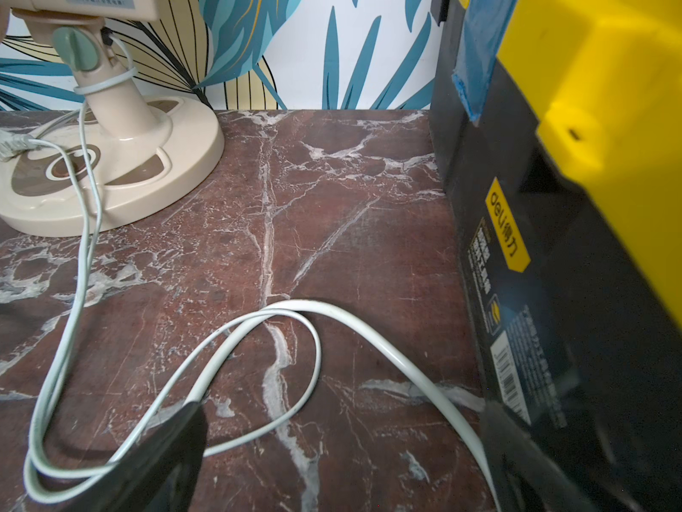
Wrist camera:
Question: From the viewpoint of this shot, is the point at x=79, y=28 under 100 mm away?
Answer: No.

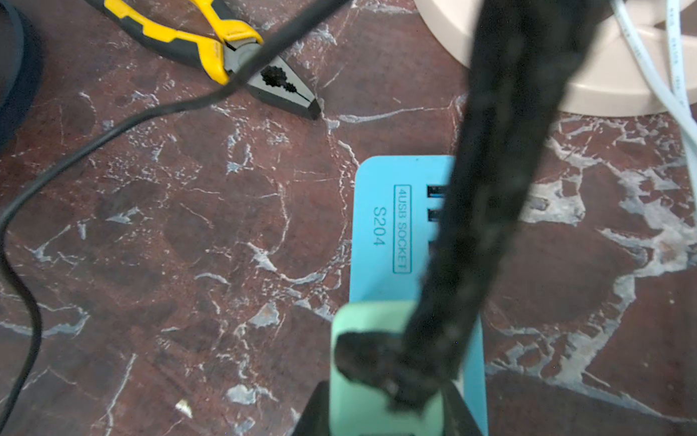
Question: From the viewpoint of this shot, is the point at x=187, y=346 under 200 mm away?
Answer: Yes.

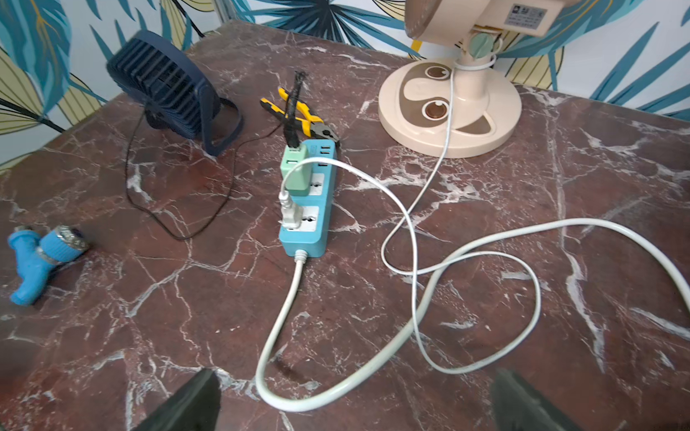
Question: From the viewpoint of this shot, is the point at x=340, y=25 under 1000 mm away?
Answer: Yes.

